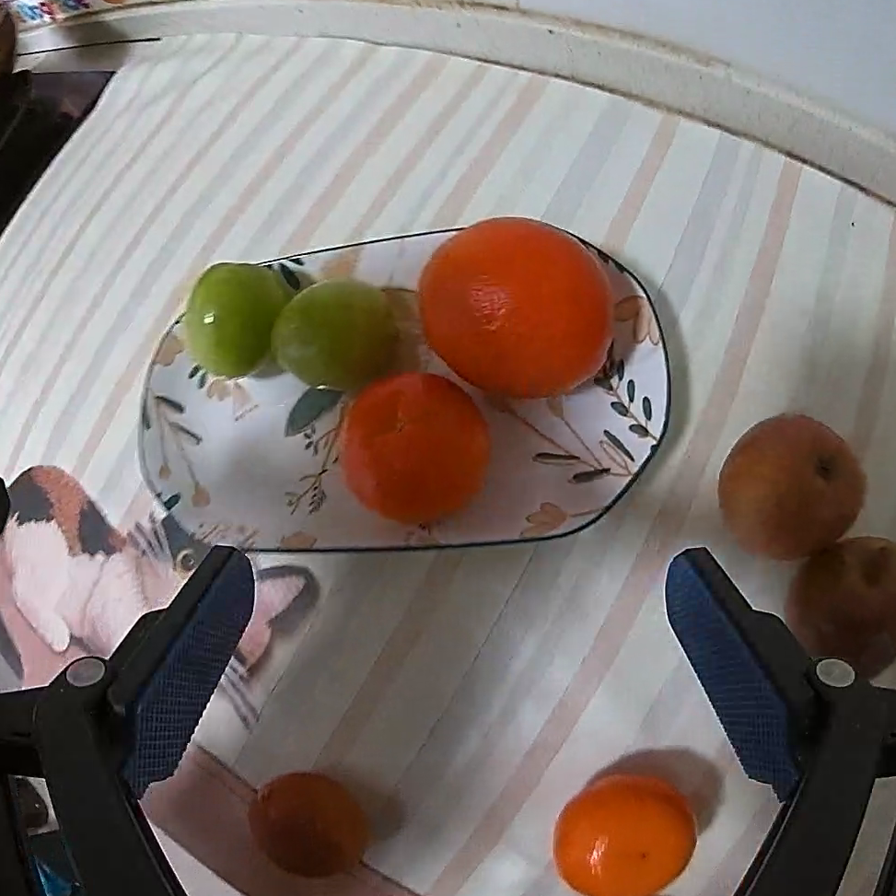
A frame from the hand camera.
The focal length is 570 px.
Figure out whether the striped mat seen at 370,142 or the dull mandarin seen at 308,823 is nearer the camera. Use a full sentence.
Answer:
Looking at the dull mandarin seen at 308,823 and the striped mat seen at 370,142, the camera sits closer to the dull mandarin.
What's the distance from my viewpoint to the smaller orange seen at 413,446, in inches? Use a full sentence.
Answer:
From where the picture was taken, the smaller orange seen at 413,446 is about 8.9in away.
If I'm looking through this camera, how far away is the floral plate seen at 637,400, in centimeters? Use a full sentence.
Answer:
From where the picture was taken, the floral plate seen at 637,400 is about 25.4cm away.
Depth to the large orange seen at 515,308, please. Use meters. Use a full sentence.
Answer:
The distance between the lens and the large orange seen at 515,308 is 0.217m.
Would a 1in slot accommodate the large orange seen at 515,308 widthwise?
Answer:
no
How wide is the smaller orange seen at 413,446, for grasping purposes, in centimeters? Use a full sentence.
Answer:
The smaller orange seen at 413,446 has a width of 6.4cm.
